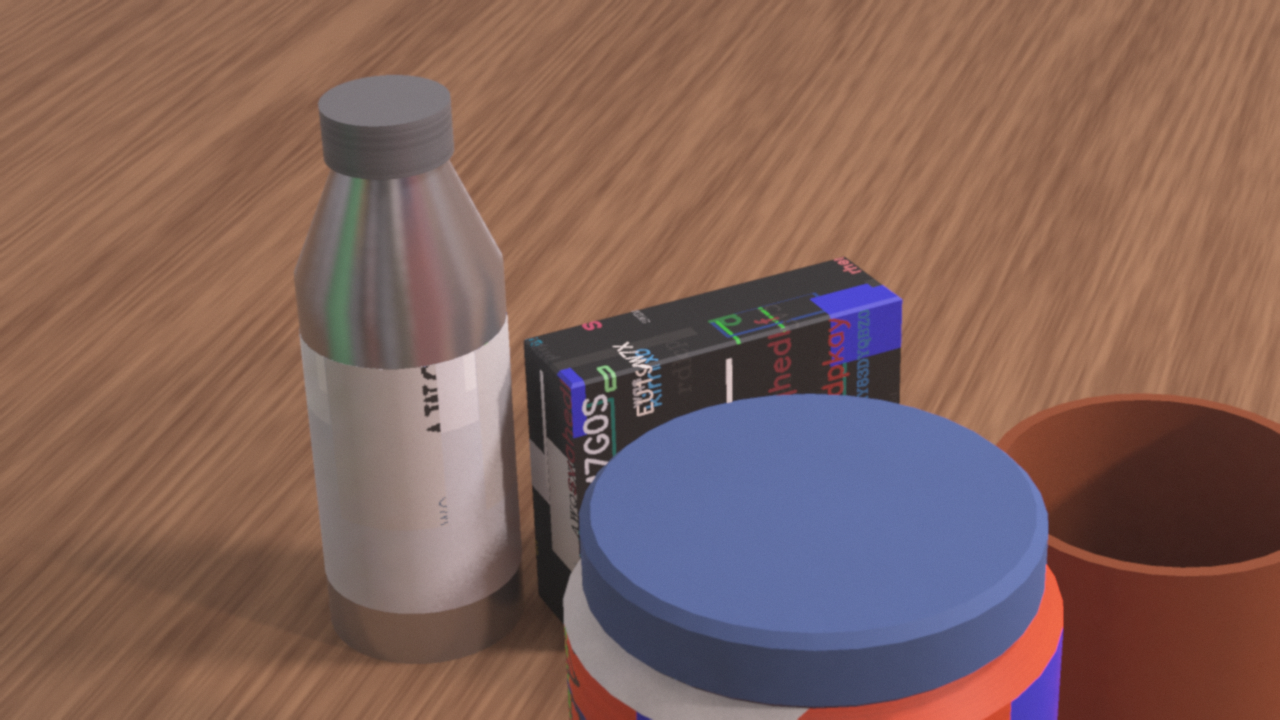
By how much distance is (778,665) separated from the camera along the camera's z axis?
15.35 inches

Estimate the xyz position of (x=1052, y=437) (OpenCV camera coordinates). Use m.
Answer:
(0.092, 0.017, 0.544)

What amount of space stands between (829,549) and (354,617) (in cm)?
21.8

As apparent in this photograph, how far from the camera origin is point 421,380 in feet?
1.840

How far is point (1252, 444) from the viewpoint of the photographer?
539 mm

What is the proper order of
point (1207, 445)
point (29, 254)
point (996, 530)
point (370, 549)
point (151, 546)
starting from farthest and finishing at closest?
point (29, 254)
point (151, 546)
point (370, 549)
point (1207, 445)
point (996, 530)

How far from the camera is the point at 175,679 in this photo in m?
0.596

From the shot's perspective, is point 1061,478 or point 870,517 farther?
point 1061,478

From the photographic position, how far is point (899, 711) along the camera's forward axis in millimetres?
396

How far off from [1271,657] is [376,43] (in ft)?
1.819

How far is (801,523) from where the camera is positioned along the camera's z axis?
0.417 metres

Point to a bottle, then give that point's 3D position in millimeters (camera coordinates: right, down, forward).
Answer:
[408, 384], at (-53, 6, 561)

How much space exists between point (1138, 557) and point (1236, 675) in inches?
2.79

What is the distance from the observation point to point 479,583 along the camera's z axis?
0.593 meters

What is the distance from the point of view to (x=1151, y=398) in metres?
0.546

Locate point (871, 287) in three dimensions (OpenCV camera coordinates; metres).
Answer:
(0.057, -0.018, 0.604)

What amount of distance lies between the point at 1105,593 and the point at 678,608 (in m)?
0.130

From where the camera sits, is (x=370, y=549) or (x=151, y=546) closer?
(x=370, y=549)
